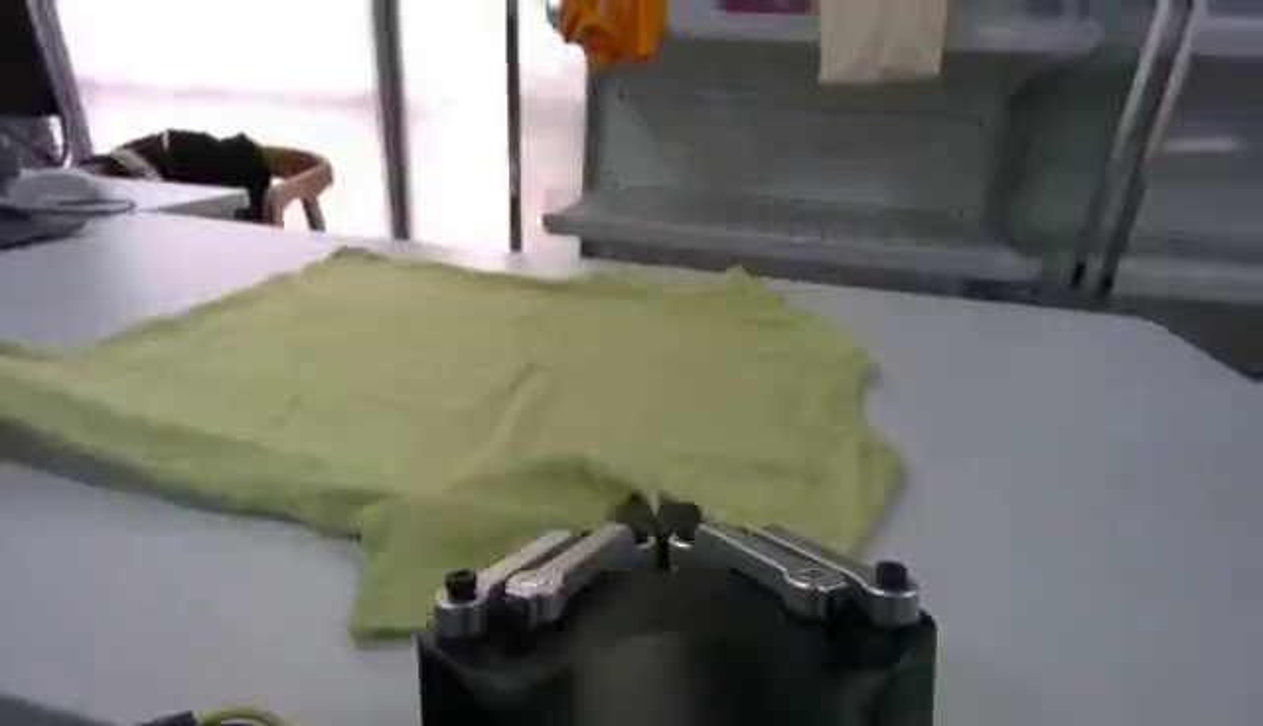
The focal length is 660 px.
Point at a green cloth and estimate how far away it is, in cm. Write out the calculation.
Location: (423, 407)
Opposite edges: (139, 486), (860, 349)
Span in the image = √((860 − 139)² + (486 − 349)²) = 734 px
Actual span ≈ 44.5 cm
Distance = focal length × actual span / span in the image = 660 × 44.5 / 734 = 40.0 cm
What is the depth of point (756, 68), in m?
1.421
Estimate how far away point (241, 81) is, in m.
2.014
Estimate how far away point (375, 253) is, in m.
0.683
